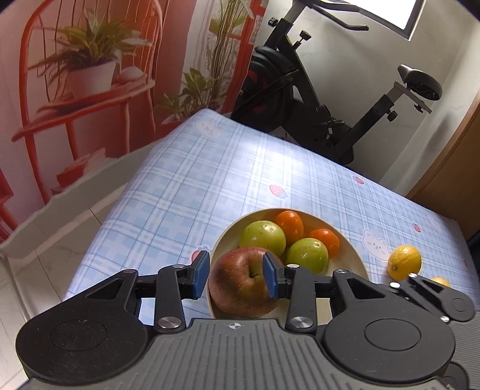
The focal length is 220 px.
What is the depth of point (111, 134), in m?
0.586
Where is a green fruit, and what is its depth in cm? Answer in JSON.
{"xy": [265, 235], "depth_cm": 21.1}
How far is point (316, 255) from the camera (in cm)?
20.8
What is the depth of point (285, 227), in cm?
23.9
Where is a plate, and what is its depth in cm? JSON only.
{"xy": [349, 260], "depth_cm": 24.8}
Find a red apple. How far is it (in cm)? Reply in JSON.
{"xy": [237, 287], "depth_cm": 14.3}
